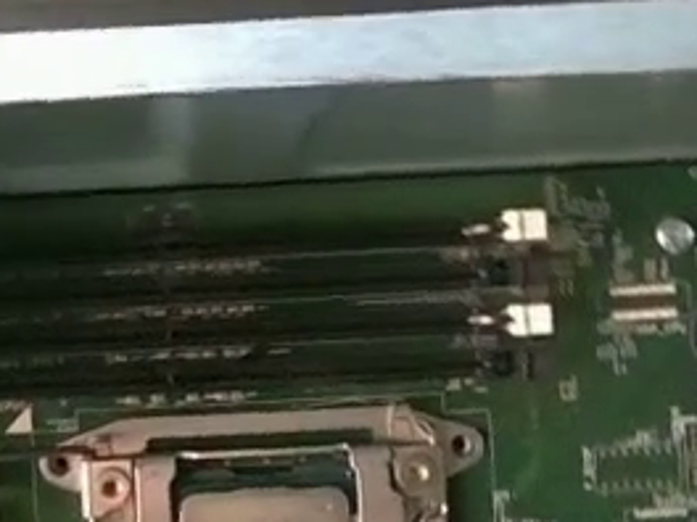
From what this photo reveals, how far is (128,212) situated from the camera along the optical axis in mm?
242

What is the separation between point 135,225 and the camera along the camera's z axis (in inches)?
9.51

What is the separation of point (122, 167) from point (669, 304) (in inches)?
5.16

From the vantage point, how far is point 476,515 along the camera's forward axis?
0.823ft

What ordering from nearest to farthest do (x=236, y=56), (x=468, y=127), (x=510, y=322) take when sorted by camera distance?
(x=236, y=56) → (x=468, y=127) → (x=510, y=322)

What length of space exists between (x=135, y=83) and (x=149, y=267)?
14.8 cm

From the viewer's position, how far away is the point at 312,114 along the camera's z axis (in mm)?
184

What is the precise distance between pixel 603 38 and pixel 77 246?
6.42 inches

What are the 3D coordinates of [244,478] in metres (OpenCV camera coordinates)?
(-0.024, 0.050, 0.239)

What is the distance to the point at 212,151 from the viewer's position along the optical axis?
213mm

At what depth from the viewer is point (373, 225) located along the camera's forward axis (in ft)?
0.82

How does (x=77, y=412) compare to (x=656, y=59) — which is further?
(x=77, y=412)

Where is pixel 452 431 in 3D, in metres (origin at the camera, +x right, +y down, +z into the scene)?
(0.023, 0.039, 0.249)

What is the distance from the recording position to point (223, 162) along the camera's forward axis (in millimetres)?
225

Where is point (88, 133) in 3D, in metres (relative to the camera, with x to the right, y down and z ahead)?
(-0.051, -0.025, 0.201)

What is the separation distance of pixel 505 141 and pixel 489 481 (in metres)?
0.08

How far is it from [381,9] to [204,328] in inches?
5.95

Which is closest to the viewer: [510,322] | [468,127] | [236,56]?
[236,56]

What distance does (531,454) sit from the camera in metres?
0.25

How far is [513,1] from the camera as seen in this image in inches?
4.00

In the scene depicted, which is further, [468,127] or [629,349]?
[629,349]

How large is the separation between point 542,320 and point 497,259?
17mm

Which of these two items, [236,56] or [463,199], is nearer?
[236,56]
